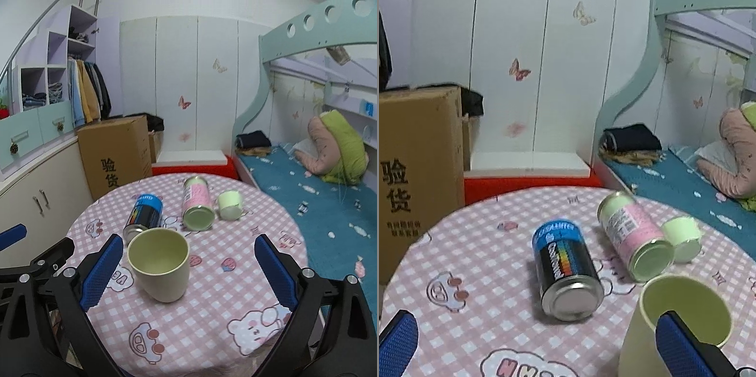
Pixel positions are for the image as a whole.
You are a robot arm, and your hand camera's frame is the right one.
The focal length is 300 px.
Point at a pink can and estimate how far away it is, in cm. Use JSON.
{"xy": [634, 235], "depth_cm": 36.4}
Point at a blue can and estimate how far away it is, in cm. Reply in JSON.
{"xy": [566, 276], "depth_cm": 28.6}
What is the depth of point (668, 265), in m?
0.367
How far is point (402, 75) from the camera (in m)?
1.382
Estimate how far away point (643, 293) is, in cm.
21.0
